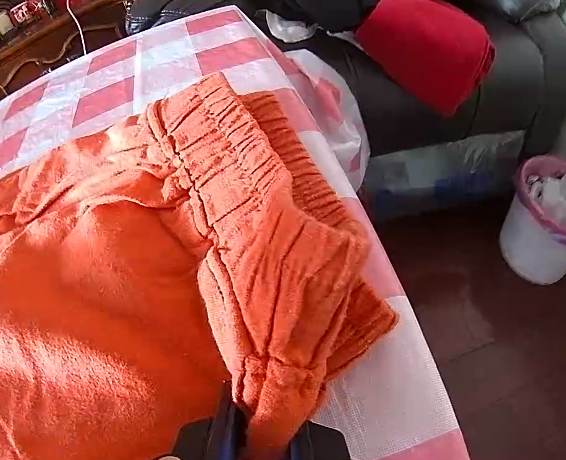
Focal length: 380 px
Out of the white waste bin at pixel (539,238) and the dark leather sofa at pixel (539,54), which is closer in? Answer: the dark leather sofa
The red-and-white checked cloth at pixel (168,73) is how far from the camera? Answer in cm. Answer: 30.9 centimetres
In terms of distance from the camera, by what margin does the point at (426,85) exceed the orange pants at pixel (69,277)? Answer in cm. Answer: 39.3 centimetres
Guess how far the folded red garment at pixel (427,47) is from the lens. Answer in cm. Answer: 49.6 centimetres
